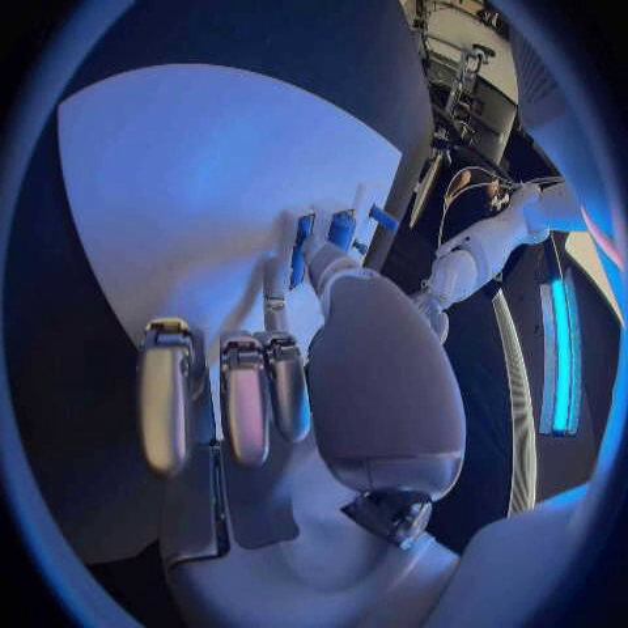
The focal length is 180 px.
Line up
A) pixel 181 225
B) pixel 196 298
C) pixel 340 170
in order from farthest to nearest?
pixel 340 170 → pixel 196 298 → pixel 181 225

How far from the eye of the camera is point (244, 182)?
8.2 centimetres

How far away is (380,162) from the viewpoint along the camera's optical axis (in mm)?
199

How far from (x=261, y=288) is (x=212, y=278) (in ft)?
0.155

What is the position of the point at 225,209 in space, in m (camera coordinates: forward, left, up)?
(0.082, 0.045, 0.044)

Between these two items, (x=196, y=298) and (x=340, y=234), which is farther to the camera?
(x=340, y=234)

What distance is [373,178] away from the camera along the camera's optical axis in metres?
0.206

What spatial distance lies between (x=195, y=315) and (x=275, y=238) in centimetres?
7.1

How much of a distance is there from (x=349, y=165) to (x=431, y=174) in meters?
1.629

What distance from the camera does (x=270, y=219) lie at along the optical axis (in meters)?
0.111

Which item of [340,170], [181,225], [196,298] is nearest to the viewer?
[181,225]

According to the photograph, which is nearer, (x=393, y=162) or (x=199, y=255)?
(x=199, y=255)

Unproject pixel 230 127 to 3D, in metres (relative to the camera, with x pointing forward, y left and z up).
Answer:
(0.060, 0.037, 0.069)

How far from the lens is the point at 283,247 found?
0.137 m

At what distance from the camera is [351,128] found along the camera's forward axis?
12.3 centimetres

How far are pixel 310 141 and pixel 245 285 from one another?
0.312ft

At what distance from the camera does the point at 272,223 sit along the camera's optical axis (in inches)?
4.54

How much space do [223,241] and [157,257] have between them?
37mm

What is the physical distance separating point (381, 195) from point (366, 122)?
14.0 cm

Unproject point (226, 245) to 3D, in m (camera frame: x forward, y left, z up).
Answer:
(0.095, 0.049, 0.032)

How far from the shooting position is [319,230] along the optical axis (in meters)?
0.151

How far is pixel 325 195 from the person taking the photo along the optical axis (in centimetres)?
14.6

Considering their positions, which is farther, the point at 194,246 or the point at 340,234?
the point at 340,234
